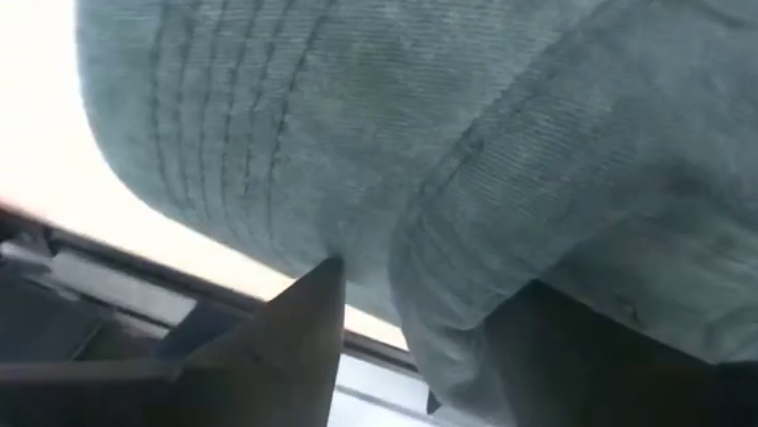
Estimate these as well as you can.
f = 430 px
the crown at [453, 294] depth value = 9.5 cm
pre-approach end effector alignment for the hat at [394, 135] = 0.7 cm to the left, 3.7 cm up
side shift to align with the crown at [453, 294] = 0.6 cm to the right
